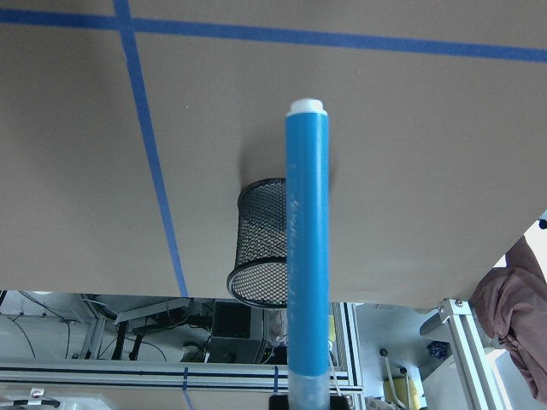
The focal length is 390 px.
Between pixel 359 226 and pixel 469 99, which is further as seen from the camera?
pixel 359 226

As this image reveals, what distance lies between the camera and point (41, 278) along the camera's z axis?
535 mm

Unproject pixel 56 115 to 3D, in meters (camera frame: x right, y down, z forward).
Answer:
(-0.179, -0.073, 0.324)

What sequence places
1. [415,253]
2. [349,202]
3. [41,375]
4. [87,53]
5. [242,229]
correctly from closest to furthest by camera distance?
1. [87,53]
2. [242,229]
3. [349,202]
4. [415,253]
5. [41,375]

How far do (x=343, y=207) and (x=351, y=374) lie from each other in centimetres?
84.4

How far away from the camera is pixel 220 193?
1.310ft

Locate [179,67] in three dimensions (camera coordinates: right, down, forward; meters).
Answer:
(-0.069, -0.101, 0.292)

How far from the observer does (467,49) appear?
11.05 inches

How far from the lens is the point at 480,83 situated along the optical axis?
30.2cm

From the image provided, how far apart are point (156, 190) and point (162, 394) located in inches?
34.59

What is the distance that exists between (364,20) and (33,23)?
8.81 inches

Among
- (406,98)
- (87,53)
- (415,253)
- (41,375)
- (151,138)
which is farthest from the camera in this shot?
(41,375)

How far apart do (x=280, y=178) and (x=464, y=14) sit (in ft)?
0.648

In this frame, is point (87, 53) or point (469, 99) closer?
point (87, 53)

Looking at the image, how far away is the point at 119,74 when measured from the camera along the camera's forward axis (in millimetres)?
296

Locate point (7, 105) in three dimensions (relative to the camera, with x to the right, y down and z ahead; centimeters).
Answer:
(-21.5, -7.9, 31.7)

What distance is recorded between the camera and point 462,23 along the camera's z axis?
26.7 cm

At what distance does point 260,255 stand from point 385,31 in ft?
0.644

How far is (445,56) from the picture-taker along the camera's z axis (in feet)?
0.936

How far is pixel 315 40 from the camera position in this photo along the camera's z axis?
0.276m

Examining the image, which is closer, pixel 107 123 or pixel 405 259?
pixel 107 123

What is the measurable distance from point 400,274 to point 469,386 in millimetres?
187

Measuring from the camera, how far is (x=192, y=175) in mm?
380
